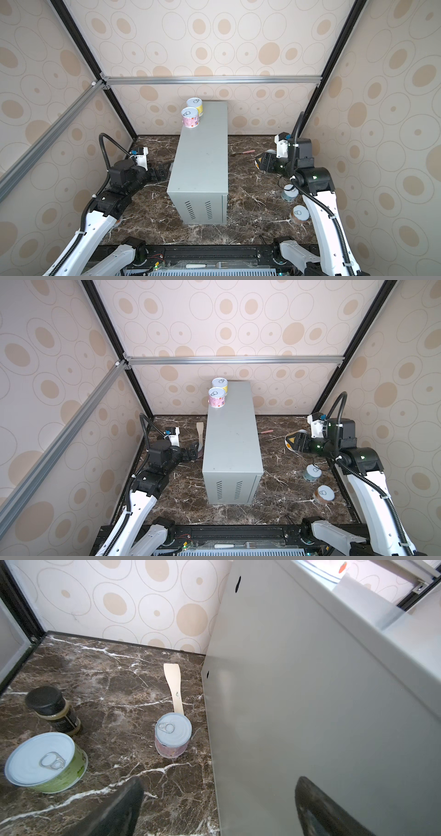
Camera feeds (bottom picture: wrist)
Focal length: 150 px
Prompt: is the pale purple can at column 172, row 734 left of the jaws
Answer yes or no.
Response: Yes

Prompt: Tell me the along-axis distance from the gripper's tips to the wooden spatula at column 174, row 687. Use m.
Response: Roughly 0.366 m

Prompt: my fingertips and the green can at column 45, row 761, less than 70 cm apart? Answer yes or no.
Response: Yes

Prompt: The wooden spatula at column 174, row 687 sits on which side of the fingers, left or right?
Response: Left

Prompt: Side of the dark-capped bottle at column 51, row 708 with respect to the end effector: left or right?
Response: Left

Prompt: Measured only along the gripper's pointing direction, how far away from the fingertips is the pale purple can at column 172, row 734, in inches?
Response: Roughly 7.6 in

